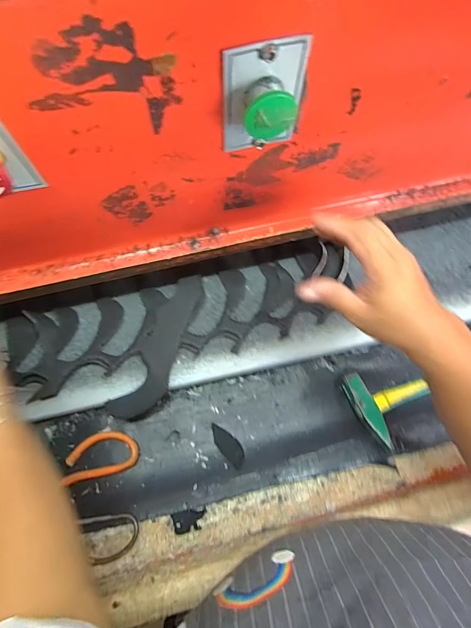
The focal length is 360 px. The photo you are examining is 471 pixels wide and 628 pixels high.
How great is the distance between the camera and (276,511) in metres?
0.44

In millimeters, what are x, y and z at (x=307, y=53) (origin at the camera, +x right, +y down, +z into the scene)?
(50, -178, 249)

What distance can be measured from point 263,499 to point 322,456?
9.0 cm

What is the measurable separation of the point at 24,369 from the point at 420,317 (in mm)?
456

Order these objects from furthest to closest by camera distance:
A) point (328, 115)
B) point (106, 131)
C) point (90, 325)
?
point (90, 325), point (328, 115), point (106, 131)

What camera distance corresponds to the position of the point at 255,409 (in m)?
0.49

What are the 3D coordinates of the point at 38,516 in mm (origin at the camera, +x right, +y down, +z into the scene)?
(-170, 176, 314)

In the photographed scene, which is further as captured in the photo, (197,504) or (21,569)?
(197,504)

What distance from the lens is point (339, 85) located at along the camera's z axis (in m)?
0.28

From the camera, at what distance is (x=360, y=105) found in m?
0.31

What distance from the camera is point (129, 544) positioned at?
1.381 ft

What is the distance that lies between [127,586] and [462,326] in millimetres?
425

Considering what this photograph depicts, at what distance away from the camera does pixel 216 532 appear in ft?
1.41

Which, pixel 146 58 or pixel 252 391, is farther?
pixel 252 391

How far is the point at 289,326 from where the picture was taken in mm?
488

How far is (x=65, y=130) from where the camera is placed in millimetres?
261

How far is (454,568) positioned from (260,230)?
1.151 ft

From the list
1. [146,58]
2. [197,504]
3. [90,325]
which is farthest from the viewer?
[90,325]

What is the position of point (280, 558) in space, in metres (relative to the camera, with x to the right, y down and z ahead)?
(0.034, 0.186, 0.277)

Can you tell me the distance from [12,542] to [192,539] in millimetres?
202

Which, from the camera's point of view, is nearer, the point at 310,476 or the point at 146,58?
the point at 146,58

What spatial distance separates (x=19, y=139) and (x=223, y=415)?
0.37m

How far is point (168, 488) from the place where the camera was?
1.464 ft
